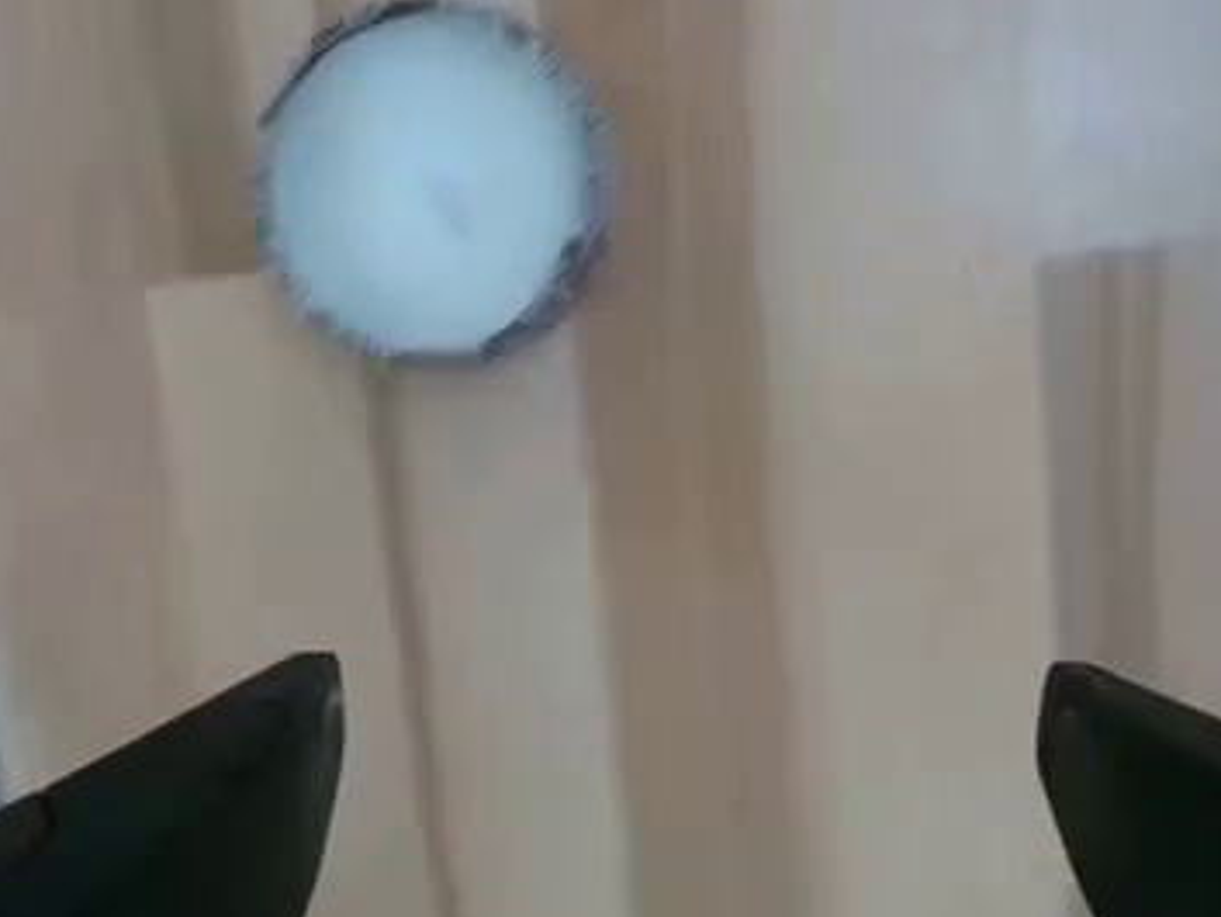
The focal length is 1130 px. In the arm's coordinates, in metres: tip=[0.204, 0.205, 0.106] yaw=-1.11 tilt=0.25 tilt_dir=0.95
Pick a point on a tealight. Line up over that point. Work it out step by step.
Tealight: at (430, 181)
Where the gripper would land: (710, 538)
Gap right in the picture ≈ -0.045 m
Gap up in the picture ≈ 0.060 m
Picture right, in the arm's axes = (cos(yaw), sin(yaw)) = (cos(-1.11), sin(-1.11)) = (0.445, -0.896)
Picture up, in the arm's axes = (-sin(yaw), cos(yaw)) = (0.896, 0.445)
Move = gap right × picture right + gap up × picture up = -0.045 × (0.445, -0.896) + 0.060 × (0.896, 0.445) = (0.034, 0.067) m
Goal = tip + move = (0.204, 0.205) + (0.034, 0.067) = (0.238, 0.272) m
Length of the move = √(0.034² + 0.067²) = 0.075 m
Already lined up (within 0.02 m)? 0.075 ≥ 0.02, so no
